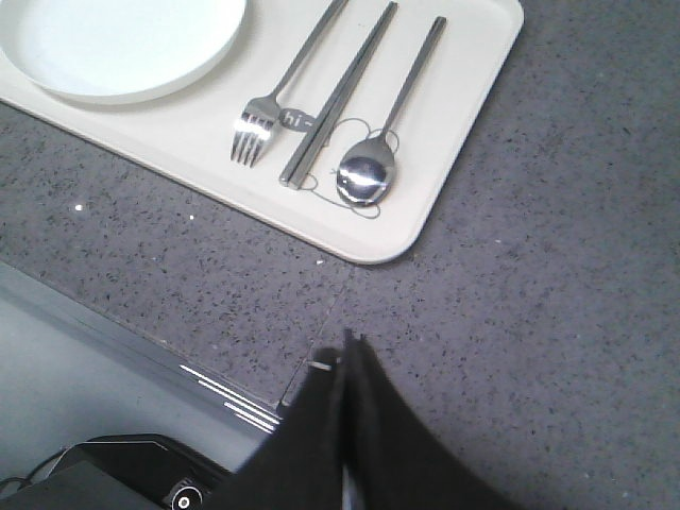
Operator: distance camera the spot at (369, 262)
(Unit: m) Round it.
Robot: Estimated at 0.31 m.
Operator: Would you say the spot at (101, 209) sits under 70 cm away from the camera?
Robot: Yes.
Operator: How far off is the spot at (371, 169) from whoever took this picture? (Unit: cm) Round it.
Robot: Roughly 35 cm from the viewpoint.
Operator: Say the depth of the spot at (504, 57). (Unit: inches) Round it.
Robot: Roughly 15 in from the viewpoint.
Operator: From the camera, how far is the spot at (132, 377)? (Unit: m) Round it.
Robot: Looks like 1.09 m.
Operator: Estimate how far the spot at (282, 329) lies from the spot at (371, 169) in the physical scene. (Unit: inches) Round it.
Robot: Around 5 in, point to point.
